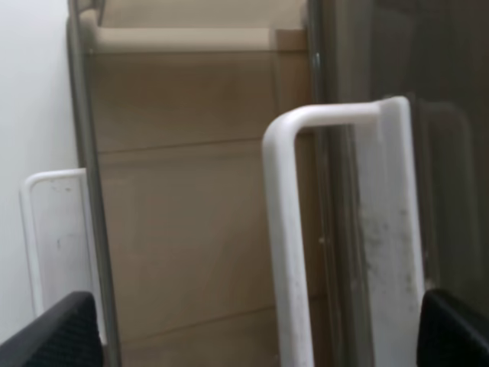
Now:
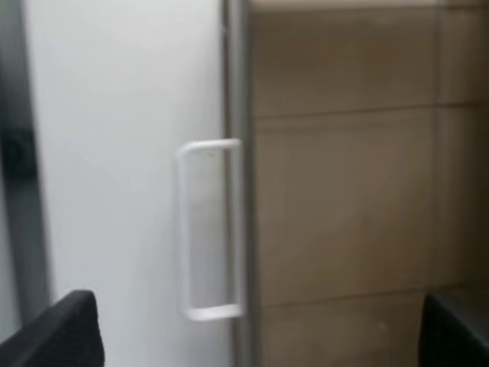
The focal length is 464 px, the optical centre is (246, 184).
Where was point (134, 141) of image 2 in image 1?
out of view
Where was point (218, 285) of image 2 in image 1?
hidden
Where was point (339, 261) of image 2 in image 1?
[207, 285]
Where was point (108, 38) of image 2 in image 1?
out of view
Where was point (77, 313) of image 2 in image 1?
on the gripper
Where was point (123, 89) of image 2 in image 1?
out of view
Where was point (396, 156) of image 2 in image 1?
[252, 181]
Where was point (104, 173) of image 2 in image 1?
out of view
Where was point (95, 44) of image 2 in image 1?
out of view
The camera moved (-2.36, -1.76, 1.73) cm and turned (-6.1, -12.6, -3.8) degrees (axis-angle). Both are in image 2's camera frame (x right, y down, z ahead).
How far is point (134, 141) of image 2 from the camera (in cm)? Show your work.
In image 1: out of view, so can't triangulate
Depth by eye ≈ 34.0 cm
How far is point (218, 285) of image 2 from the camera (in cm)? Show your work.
In image 1: hidden, so can't triangulate
Depth by eye ≈ 35.7 cm
